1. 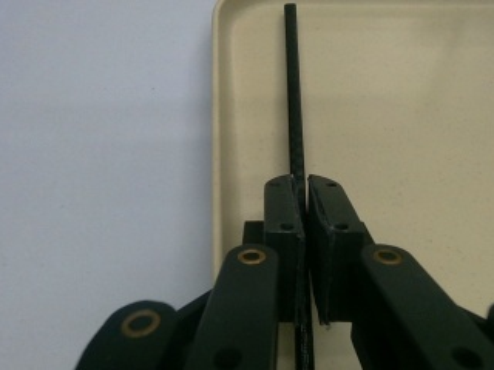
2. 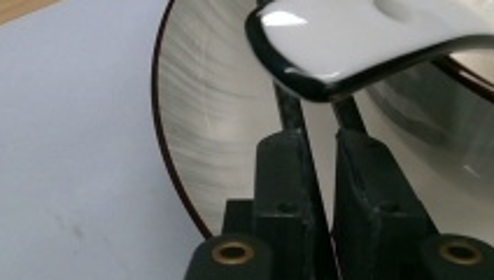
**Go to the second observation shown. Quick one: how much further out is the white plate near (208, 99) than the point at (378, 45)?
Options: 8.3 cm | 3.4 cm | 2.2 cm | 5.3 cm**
8.3 cm

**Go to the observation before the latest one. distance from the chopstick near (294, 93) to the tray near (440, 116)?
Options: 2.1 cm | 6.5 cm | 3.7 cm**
6.5 cm

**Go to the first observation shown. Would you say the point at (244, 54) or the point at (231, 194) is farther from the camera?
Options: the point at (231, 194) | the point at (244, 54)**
the point at (244, 54)

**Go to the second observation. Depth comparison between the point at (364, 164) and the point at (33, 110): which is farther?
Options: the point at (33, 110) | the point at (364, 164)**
the point at (33, 110)

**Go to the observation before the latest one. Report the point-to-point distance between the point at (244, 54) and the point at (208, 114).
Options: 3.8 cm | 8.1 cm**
3.8 cm

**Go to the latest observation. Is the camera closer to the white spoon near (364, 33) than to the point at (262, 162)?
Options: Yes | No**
Yes

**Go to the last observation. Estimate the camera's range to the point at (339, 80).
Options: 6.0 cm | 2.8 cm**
6.0 cm

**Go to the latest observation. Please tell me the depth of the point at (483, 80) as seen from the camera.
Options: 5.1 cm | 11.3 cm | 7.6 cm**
7.6 cm

